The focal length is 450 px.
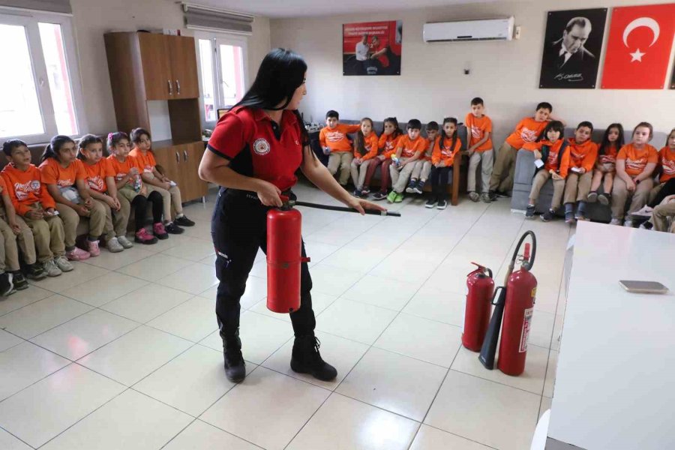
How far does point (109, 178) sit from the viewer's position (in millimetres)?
4043

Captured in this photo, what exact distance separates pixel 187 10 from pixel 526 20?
4.10 meters

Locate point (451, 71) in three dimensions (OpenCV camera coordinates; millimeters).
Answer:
(1524, -2043, 5980)

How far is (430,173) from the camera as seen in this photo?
18.2 ft

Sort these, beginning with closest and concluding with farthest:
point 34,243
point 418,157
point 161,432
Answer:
point 161,432
point 34,243
point 418,157

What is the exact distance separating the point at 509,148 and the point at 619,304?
15.3 ft

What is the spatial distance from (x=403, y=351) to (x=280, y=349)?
2.21 feet

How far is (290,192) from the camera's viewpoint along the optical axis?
204cm

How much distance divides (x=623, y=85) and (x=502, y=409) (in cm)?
468

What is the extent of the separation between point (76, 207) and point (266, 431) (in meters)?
2.82

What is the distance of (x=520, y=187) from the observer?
507 cm

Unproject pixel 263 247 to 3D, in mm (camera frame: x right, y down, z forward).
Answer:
(-340, 102, 2064)

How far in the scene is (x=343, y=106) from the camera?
22.6 feet

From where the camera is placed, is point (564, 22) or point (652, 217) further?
point (564, 22)

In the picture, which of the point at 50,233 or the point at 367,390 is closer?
the point at 367,390

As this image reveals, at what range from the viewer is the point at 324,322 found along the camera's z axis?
274 centimetres

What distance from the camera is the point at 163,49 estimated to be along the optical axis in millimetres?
4797

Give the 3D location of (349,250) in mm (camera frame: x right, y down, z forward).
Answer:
(103, 224, 3996)

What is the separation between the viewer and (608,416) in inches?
35.9

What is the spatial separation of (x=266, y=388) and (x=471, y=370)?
40.5 inches

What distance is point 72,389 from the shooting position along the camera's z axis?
2139 millimetres

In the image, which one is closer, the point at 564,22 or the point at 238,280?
the point at 238,280

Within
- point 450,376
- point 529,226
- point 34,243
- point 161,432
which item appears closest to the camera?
point 161,432
